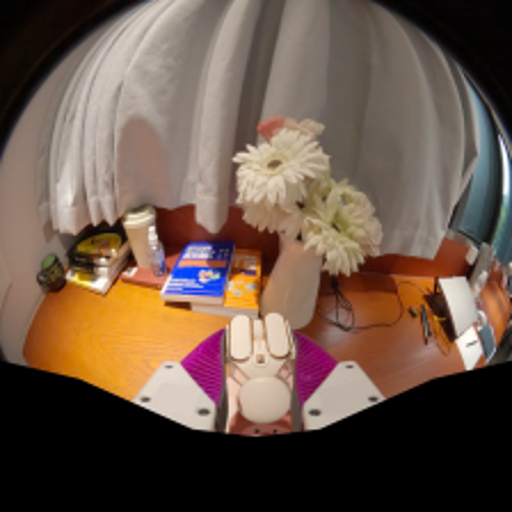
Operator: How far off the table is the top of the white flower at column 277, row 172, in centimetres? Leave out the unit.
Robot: 36.5
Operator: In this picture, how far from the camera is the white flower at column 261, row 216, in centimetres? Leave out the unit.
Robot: 27.9
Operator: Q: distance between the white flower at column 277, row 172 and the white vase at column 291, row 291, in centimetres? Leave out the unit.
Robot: 22.8
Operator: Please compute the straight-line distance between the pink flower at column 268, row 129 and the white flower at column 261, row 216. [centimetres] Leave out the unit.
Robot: 13.2
